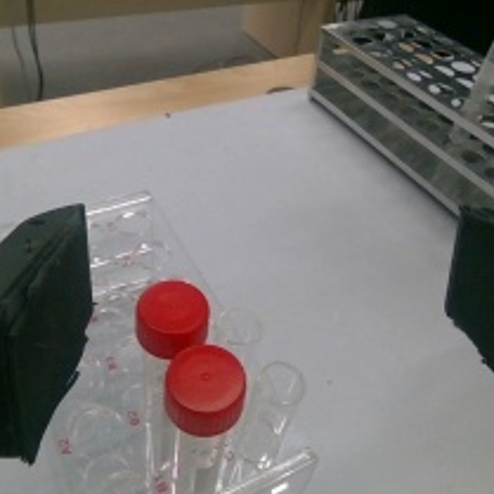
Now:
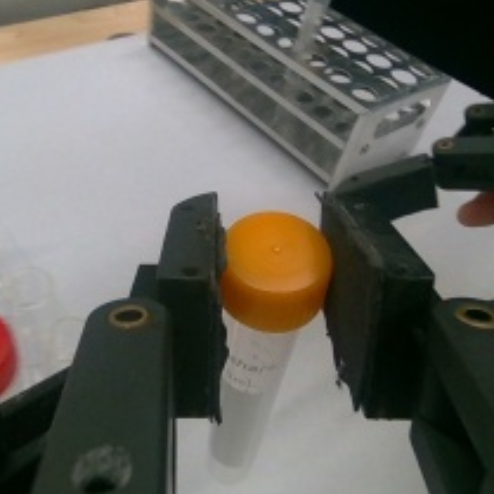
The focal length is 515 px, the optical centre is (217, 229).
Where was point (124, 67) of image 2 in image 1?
[286, 119]
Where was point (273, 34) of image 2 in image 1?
[441, 93]
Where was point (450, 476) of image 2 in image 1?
on the gripper
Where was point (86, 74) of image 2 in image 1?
[249, 124]
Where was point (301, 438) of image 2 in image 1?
out of view
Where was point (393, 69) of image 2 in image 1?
out of view
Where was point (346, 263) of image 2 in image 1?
on the gripper
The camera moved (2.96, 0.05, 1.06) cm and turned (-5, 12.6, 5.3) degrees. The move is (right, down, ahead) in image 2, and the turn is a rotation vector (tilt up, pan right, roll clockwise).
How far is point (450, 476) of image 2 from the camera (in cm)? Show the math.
In image 1: it moves with the camera, so can't triangulate
Depth ≈ 6.9 cm
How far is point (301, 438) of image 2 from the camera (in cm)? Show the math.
In image 1: out of view, so can't triangulate
Depth ≈ 24.5 cm
